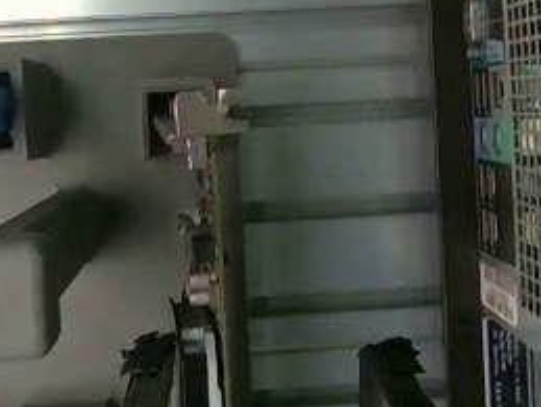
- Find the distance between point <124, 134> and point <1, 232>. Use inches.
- approximately 5.1 inches
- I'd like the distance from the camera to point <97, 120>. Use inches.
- approximately 13.0 inches
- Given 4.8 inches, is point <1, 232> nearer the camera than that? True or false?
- false
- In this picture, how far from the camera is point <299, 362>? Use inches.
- approximately 13.9 inches
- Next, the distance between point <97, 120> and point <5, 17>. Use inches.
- approximately 2.2 inches
